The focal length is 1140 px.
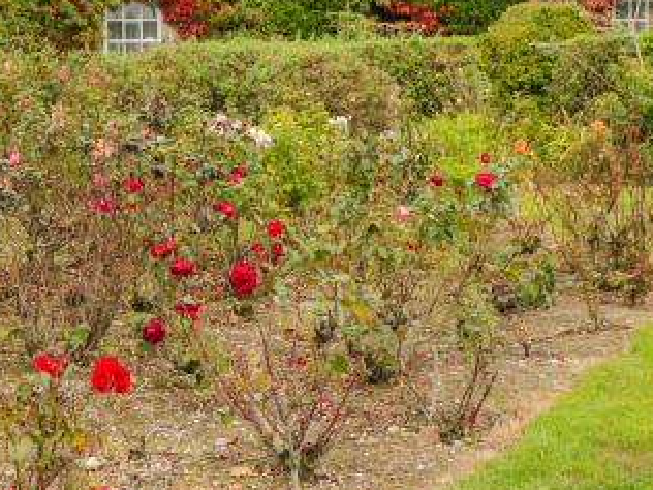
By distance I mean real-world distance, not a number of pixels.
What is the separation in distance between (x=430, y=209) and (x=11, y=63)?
16.5 feet

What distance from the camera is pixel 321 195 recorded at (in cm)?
856

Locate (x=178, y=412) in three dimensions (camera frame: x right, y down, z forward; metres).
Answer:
(-0.69, 0.78, 5.36)

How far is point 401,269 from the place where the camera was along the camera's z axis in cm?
613

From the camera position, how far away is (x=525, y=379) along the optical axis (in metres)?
5.95

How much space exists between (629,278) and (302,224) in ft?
7.40

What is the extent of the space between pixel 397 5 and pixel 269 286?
1425 centimetres

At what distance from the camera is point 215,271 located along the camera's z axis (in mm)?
7017

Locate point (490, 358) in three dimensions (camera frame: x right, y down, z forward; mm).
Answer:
(730, 503, 5296)

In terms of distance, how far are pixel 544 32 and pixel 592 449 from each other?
1124 centimetres

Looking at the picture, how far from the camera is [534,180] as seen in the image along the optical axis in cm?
777

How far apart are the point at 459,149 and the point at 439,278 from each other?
2941 mm

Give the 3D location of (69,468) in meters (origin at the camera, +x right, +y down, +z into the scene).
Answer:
(-0.82, 0.71, 3.64)

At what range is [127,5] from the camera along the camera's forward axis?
19.5m

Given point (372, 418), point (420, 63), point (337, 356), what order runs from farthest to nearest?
point (420, 63)
point (372, 418)
point (337, 356)

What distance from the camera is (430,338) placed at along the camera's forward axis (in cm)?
640

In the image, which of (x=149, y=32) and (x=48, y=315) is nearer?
(x=48, y=315)

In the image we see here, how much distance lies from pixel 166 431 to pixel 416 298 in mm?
2244

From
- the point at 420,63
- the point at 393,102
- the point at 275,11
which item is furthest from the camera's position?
the point at 275,11

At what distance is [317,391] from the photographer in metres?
4.74

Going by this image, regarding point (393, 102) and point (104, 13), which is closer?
point (393, 102)

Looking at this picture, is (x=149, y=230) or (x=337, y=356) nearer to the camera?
(x=337, y=356)

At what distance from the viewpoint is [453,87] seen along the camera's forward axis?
14.1 m
